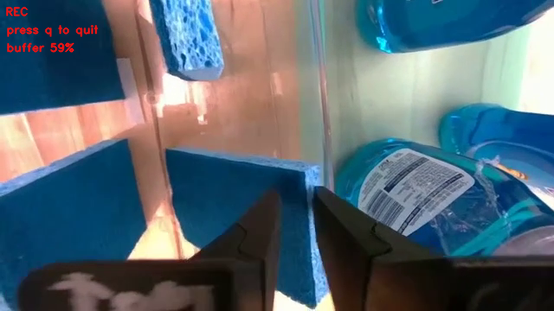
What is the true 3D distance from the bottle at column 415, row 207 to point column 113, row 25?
About 7.5 inches apart.
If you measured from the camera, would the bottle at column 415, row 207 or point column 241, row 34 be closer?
Closer: the bottle at column 415, row 207
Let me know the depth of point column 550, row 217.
About 3.8 inches.
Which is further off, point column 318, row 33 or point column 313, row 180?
Point column 318, row 33.
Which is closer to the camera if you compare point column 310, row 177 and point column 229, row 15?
Point column 310, row 177, by the look of it.
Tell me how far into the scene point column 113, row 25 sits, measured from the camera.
Estimated at 6.4 inches.
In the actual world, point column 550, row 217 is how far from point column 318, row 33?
Straight line: 5.8 inches.
